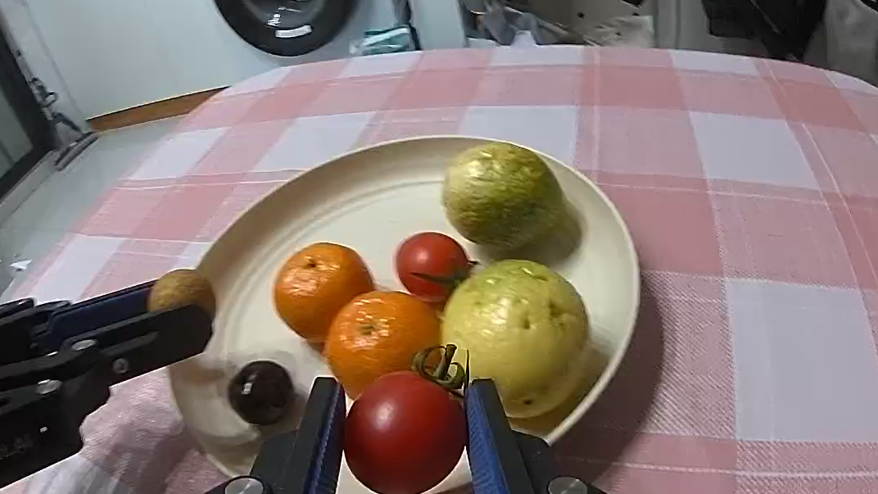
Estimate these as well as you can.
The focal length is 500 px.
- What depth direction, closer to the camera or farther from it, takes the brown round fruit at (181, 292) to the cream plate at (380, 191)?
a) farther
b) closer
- a) farther
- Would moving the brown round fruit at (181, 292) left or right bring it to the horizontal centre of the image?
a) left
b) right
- b) right
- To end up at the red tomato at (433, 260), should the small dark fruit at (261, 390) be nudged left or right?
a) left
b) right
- b) right
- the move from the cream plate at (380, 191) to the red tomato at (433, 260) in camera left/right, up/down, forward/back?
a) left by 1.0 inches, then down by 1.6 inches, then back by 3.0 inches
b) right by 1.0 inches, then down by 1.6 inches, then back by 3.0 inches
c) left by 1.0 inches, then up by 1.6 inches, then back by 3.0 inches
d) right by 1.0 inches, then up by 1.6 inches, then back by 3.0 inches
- b) right by 1.0 inches, then down by 1.6 inches, then back by 3.0 inches
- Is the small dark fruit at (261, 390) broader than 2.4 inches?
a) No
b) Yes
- a) No
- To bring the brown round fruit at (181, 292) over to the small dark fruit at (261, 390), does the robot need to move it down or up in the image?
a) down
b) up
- a) down
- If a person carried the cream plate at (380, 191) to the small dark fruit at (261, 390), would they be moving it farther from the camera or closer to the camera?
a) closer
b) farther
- a) closer
